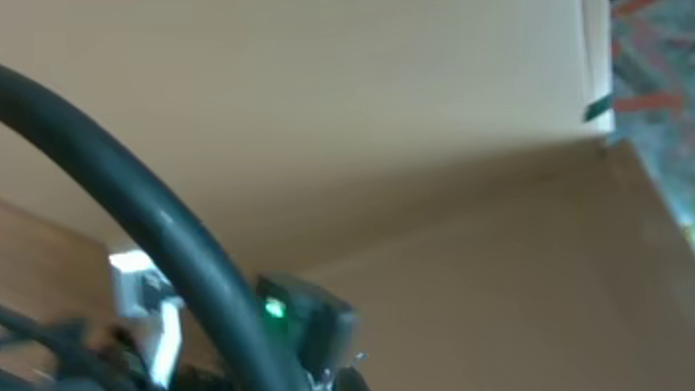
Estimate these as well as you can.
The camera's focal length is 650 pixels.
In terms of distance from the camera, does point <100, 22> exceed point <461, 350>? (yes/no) no
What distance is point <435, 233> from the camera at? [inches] Approximately 44.2 in.
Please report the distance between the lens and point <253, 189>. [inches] Maybe 36.1 in.
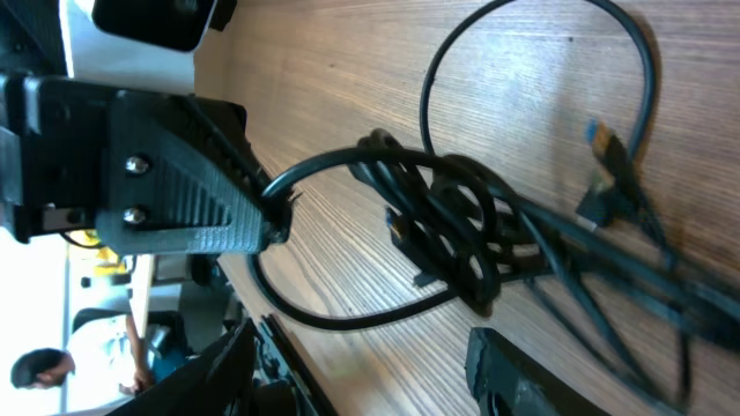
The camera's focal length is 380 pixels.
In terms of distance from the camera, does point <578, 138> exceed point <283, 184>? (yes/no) yes
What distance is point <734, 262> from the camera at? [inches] Approximately 7.7 in.
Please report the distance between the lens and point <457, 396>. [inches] Maybe 12.9 in.
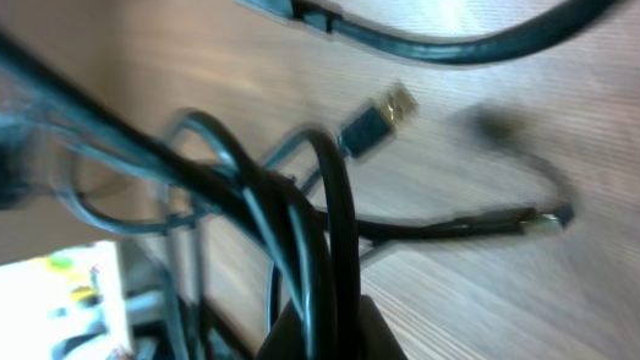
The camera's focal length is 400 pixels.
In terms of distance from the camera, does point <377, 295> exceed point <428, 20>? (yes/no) yes
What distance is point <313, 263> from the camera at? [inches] Approximately 3.1 in.
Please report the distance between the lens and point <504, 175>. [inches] Maybe 8.6 in.
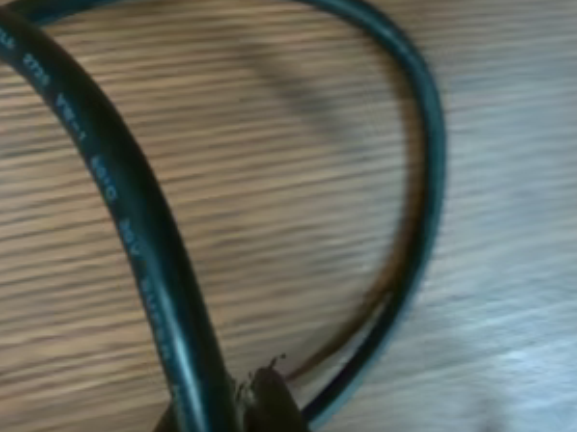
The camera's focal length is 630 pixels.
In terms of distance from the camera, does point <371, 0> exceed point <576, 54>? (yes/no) no
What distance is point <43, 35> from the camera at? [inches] Approximately 2.7 in.
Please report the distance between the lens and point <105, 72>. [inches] Maybe 4.7 in.
